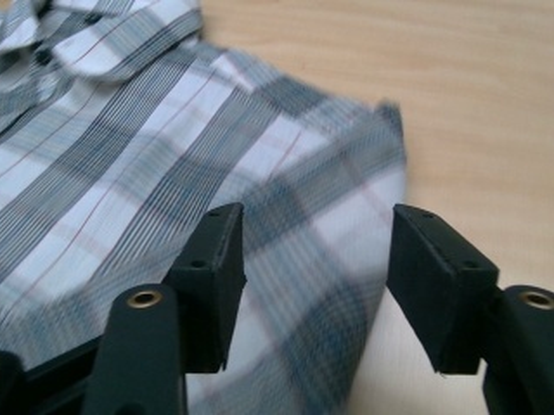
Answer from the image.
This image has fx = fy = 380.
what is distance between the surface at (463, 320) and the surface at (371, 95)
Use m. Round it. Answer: 0.18 metres
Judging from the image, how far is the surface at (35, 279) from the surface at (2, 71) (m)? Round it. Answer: 0.18 metres
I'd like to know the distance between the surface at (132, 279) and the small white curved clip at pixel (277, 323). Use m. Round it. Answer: not in frame
